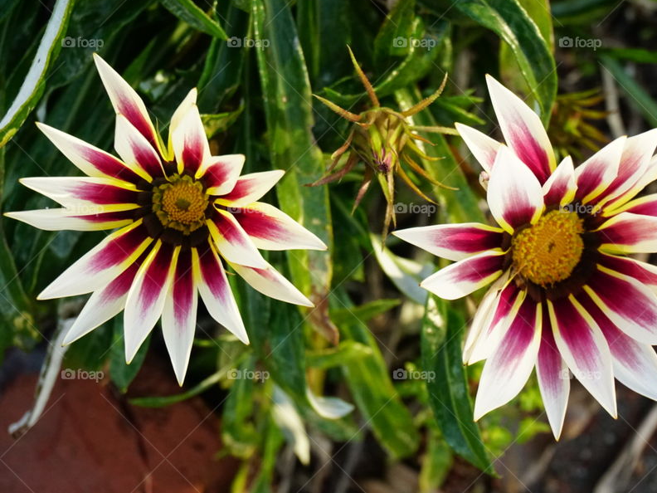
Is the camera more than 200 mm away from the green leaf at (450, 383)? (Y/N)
Y
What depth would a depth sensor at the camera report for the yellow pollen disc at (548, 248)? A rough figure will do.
249 mm
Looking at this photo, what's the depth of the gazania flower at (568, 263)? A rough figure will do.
253 mm
